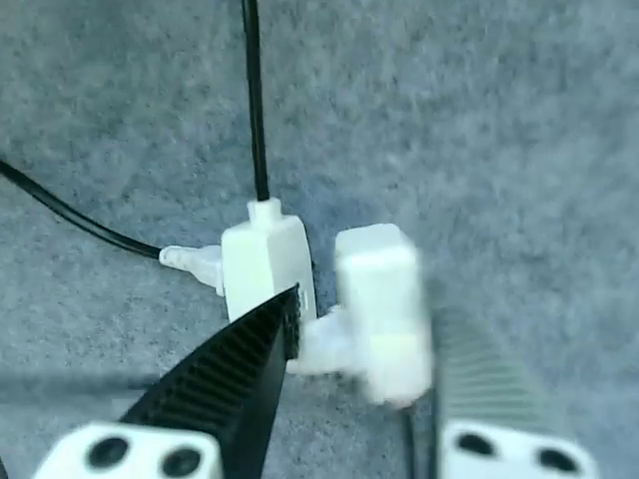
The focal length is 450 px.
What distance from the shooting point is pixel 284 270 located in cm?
15.7

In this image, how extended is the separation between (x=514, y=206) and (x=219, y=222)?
119 mm

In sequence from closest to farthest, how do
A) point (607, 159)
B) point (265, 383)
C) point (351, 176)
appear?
1. point (265, 383)
2. point (607, 159)
3. point (351, 176)

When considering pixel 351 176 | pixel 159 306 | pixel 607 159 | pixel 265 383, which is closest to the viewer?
pixel 265 383

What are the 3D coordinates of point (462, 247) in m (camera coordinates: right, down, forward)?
(0.052, 0.002, 0.161)

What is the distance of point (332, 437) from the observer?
0.649ft

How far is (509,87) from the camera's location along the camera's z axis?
0.472 feet

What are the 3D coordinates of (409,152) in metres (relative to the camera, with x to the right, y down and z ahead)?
(0.033, -0.032, 0.160)

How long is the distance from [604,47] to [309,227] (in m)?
0.11

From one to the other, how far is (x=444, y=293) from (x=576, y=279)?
43mm

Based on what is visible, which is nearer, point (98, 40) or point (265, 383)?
point (265, 383)

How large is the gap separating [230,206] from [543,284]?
12.5 centimetres

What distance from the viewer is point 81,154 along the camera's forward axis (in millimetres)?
219

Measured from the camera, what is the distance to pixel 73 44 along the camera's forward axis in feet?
0.68

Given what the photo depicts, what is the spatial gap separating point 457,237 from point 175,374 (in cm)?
10.7

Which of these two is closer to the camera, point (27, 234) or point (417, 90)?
point (417, 90)

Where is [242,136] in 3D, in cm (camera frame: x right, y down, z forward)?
(-3.1, -4.3, 18.6)

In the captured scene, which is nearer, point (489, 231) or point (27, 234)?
point (489, 231)

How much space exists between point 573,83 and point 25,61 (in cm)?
24.0

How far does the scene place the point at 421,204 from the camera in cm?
16.3

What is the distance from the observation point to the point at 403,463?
186 millimetres

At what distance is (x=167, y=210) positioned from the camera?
8.20 inches

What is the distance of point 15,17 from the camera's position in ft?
0.71
